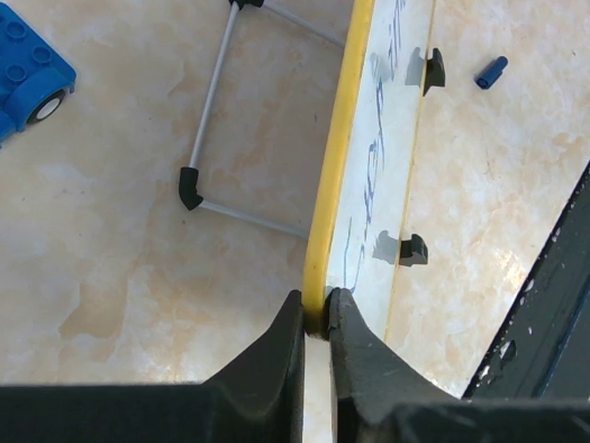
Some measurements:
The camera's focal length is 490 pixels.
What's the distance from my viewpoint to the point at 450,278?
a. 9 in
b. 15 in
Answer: b
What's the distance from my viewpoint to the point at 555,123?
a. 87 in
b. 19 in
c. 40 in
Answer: b
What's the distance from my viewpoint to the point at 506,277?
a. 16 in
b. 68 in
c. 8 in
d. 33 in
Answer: a
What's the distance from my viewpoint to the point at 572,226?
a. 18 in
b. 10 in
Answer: a
